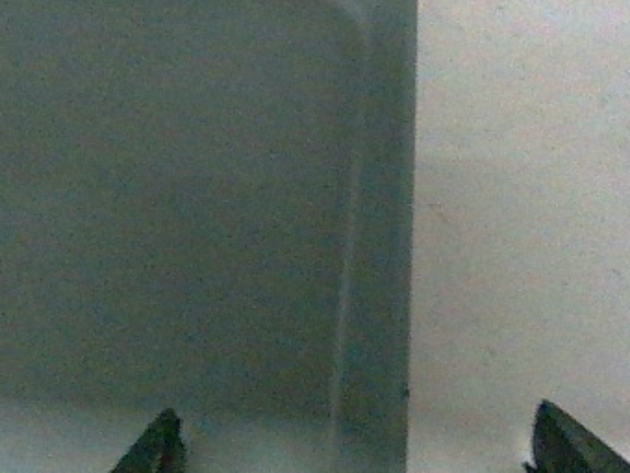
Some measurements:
camera to the point at (141, 54) distance pls
I need it in inches. A rough figure will do.
6
camera to the point at (89, 82) distance pls
I need it in inches. A rough figure will do.
6
camera to the point at (58, 423) distance pls
I need it in inches. A rough figure will do.
4
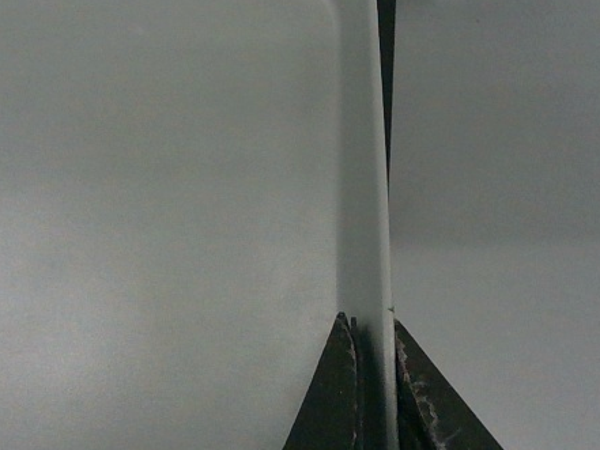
camera to the point at (204, 38) distance pls
I need it in inches. A rough figure will do.
6
camera to the point at (197, 379) distance pls
I need it in inches. A rough figure will do.
4
camera to the point at (365, 162) distance pls
I need it in inches. A rough figure will do.
4
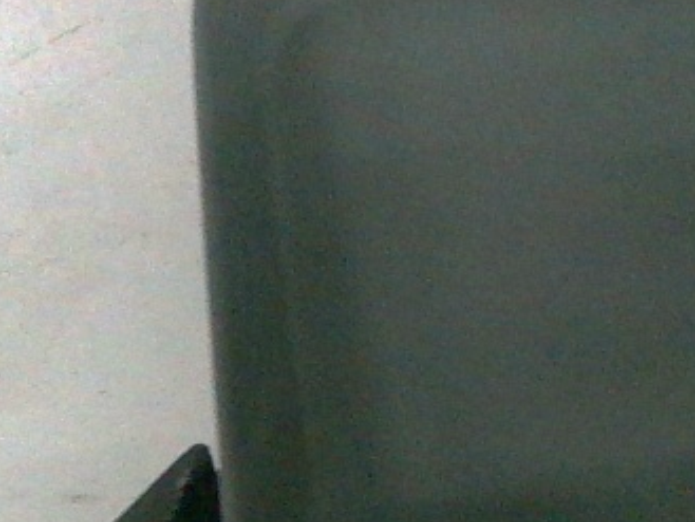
camera to the point at (189, 241) distance pls
I need it in inches. A rough figure will do.
5
camera to the point at (328, 347) distance pls
I need it in inches. A rough figure will do.
4
camera to the point at (243, 106) distance pls
I need it in inches. A rough figure will do.
5
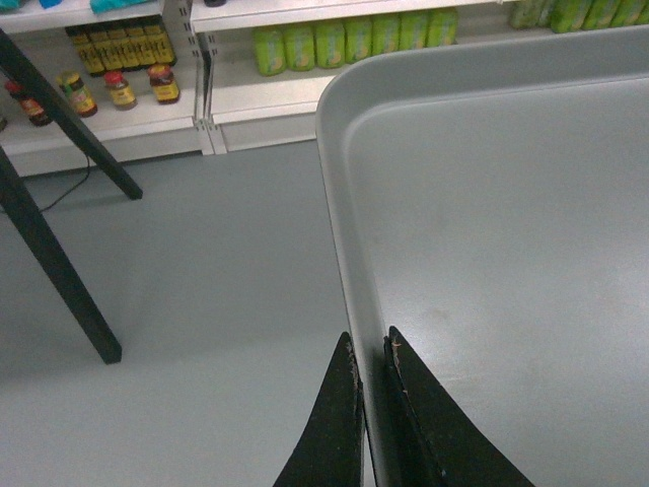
camera to the point at (302, 48) distance pls
I need it in inches. A rough figure will do.
55
camera to the point at (571, 39) distance pls
I need it in inches. A rough figure will do.
5
camera to the point at (607, 435) distance pls
I need it in inches. A rough figure will do.
4
